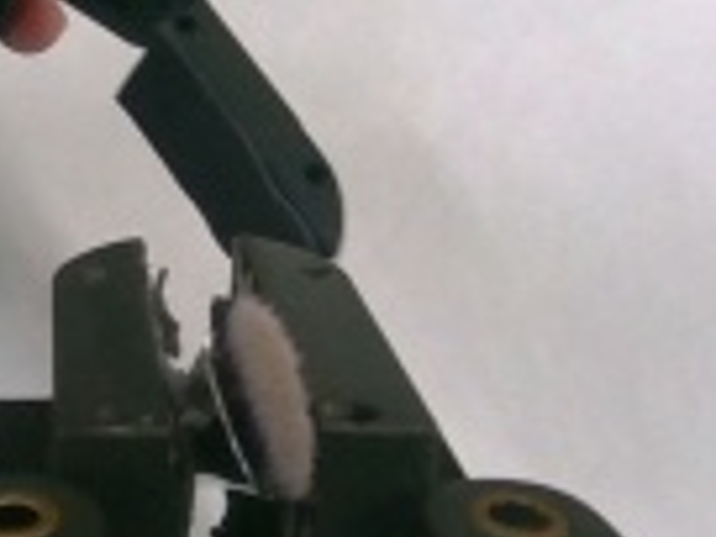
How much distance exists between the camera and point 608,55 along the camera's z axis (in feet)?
1.008

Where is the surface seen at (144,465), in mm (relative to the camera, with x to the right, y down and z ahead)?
(-15, 14, 80)

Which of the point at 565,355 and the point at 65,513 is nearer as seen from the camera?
the point at 65,513

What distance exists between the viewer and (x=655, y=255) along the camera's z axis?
0.888 feet

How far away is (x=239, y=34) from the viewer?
0.318m

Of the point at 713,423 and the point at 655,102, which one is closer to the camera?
the point at 713,423

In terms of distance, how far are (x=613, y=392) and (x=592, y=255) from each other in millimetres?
35

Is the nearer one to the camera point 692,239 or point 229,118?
point 229,118

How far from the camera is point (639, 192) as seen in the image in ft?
0.923

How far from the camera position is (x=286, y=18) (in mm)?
320

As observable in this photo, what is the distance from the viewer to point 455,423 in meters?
0.246

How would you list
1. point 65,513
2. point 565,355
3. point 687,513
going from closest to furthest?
point 65,513, point 687,513, point 565,355

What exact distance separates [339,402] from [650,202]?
0.681 ft

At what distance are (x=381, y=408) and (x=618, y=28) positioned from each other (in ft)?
0.806

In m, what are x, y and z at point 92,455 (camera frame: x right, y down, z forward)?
(-0.019, 0.013, 0.079)

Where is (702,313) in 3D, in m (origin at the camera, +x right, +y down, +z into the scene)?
(0.069, 0.010, 0.261)

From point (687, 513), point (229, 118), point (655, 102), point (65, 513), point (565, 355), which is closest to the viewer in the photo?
point (65, 513)

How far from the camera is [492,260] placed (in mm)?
270

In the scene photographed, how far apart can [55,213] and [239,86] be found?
133 mm

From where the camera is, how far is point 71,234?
278mm

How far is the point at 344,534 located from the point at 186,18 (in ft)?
0.332

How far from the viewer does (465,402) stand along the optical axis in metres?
0.249

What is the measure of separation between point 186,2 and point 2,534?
0.353ft
